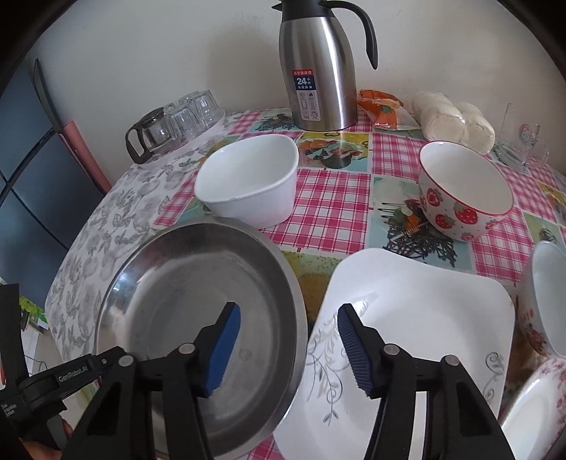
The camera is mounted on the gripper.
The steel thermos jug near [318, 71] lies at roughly 250 millimetres from the camera.
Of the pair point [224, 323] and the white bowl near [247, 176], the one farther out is the white bowl near [247, 176].
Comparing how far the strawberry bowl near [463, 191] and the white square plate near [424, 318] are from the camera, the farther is the strawberry bowl.
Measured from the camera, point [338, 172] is 264 millimetres away.
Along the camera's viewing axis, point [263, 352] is 160 millimetres out.
